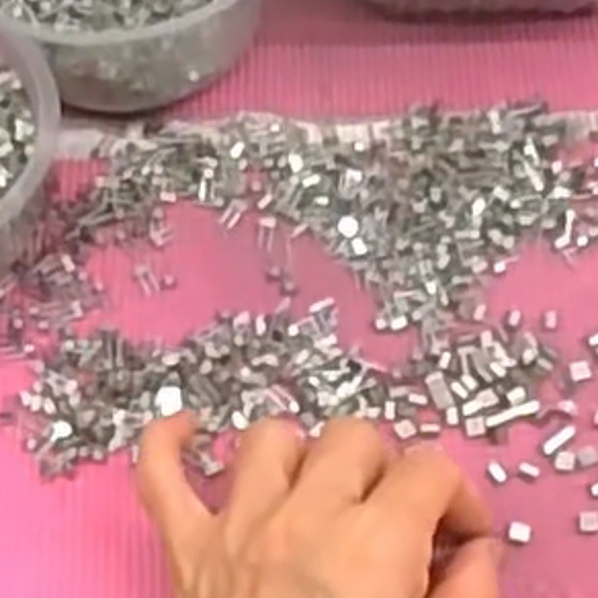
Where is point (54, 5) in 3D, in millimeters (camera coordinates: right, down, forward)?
(-91, -109, 469)

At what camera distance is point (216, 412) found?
0.42m

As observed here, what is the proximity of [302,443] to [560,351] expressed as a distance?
0.356 ft

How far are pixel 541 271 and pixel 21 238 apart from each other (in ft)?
0.62

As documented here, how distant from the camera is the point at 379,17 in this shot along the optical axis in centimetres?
51.1

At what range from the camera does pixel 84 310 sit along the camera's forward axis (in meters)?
0.45

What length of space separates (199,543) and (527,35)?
26.4 cm

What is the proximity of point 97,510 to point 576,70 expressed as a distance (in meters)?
0.25

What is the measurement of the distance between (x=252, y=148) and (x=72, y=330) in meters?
0.10

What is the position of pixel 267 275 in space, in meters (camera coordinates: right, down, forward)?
(-0.012, -0.008, 0.455)

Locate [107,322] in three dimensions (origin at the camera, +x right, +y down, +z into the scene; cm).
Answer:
(-6.8, 0.8, 44.4)

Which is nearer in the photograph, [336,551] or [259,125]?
[336,551]

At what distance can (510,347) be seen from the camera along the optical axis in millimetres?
436

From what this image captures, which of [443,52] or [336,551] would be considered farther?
[443,52]

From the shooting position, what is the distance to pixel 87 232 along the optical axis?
1.522 feet

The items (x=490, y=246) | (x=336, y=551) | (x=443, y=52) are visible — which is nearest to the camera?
(x=336, y=551)

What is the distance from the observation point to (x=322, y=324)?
443mm

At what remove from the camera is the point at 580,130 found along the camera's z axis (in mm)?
483

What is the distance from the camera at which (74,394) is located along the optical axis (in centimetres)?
42.8

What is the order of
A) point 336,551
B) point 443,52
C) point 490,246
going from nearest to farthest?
point 336,551, point 490,246, point 443,52

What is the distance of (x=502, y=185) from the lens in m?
0.47

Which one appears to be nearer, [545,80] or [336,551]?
[336,551]
